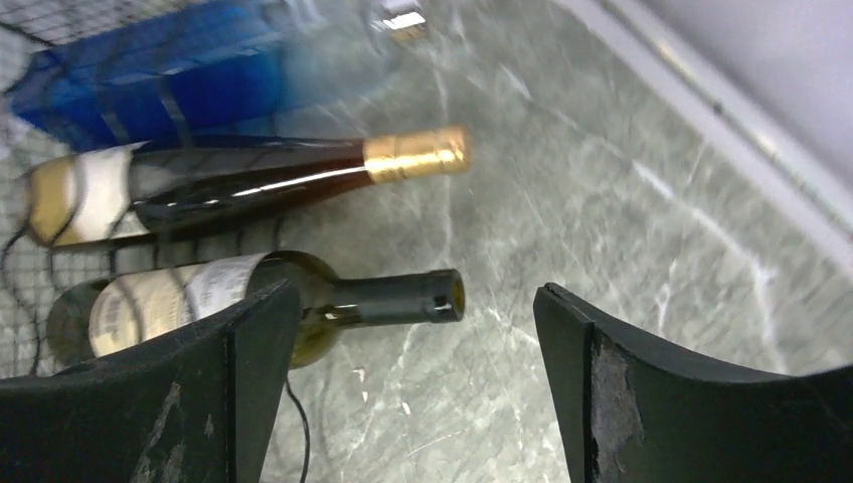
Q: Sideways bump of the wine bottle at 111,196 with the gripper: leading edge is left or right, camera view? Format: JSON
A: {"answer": "left"}
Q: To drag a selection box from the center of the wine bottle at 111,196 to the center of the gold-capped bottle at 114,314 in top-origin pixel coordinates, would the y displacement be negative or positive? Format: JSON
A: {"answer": "positive"}
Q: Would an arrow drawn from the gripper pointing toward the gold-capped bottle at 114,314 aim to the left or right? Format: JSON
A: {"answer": "left"}
